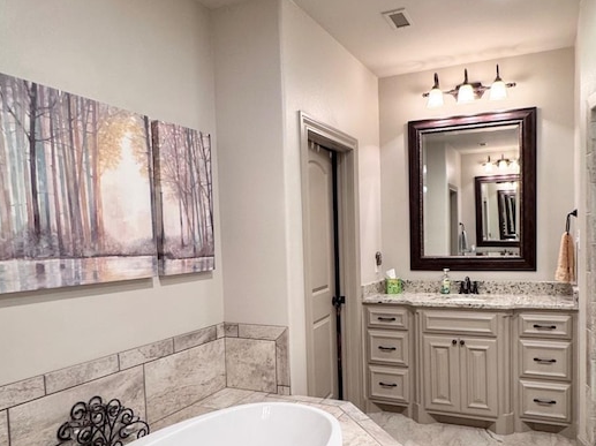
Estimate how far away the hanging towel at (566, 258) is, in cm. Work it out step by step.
Edge pixels: (565, 231), (565, 284)
Real size ≈ 38.6 cm
Apparent size = 284 - 231 = 53 px
Focal length ≈ 470 px
Depth = focal length * real size / apparent size = 470 * 38.6 / 53 = 342.3 cm
